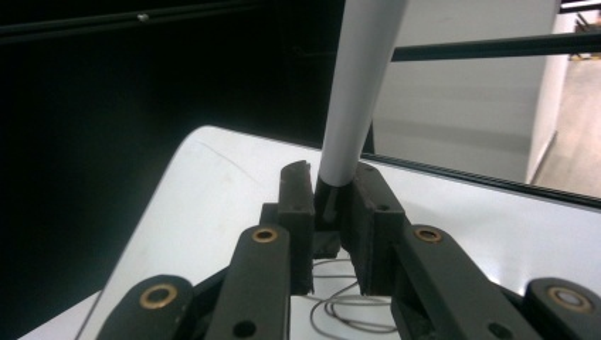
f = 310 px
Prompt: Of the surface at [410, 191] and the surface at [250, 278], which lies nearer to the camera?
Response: surface at [250, 278]

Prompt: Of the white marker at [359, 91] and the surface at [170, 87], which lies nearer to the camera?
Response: white marker at [359, 91]

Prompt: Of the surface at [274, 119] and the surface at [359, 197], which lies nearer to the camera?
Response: surface at [359, 197]

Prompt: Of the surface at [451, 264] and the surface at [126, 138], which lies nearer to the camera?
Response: surface at [451, 264]

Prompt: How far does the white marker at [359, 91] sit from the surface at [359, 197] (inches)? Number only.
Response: 1.2

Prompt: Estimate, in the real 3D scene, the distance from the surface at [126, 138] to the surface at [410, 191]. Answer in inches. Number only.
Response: 37.6

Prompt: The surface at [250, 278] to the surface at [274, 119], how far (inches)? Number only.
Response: 47.5

